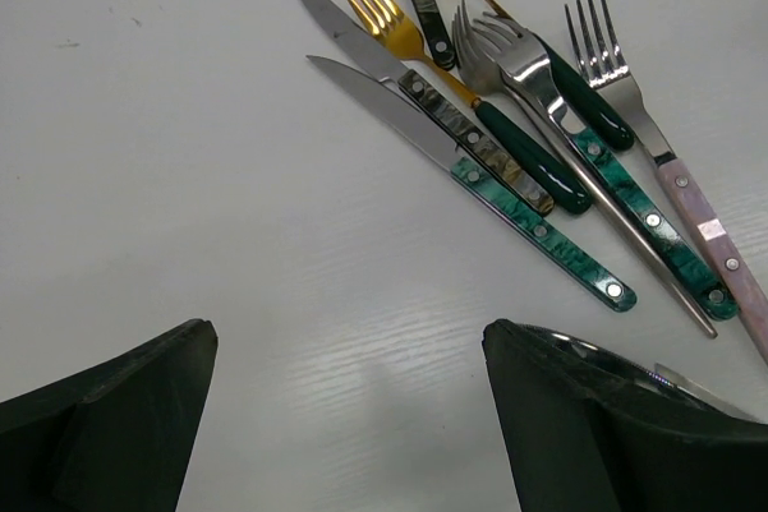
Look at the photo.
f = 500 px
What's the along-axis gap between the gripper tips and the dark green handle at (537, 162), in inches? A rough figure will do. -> 5 inches forward.
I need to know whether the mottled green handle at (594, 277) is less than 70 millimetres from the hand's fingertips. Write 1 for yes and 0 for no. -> 0
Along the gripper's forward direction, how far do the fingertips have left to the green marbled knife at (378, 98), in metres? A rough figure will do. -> About 0.18 metres, forward only.
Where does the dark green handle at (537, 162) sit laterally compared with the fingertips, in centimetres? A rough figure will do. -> It's 10 centimetres right.
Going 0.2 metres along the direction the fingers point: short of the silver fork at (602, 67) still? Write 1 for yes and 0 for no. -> 0
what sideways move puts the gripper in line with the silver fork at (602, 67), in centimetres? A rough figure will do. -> Around 13 centimetres right.
